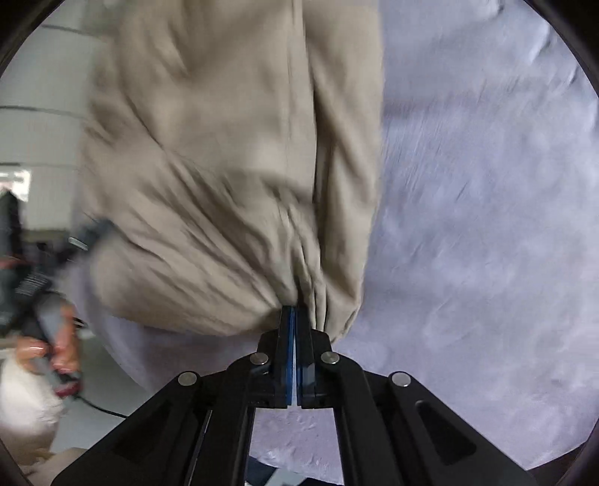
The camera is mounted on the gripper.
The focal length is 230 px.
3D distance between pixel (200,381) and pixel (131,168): 11.2 cm
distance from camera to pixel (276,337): 9.3 cm
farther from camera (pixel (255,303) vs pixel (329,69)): pixel (255,303)
